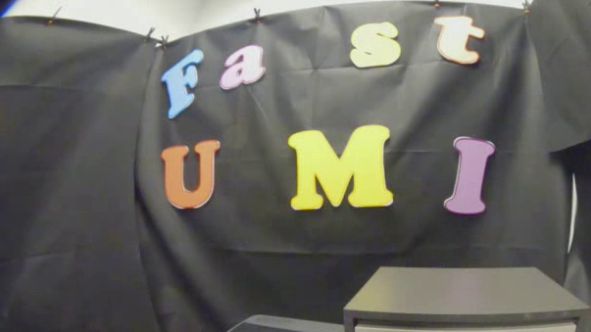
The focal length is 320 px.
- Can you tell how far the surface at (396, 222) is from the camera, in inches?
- The surface at (396, 222) sits about 39.1in away.
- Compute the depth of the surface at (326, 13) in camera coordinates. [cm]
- Estimated at 129.3cm.
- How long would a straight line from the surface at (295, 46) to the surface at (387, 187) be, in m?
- Roughly 0.817m in a straight line.
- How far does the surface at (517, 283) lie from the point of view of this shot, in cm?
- Roughly 43.9cm.
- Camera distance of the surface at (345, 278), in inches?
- The surface at (345, 278) sits about 40.9in away.
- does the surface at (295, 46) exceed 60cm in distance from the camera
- Yep.
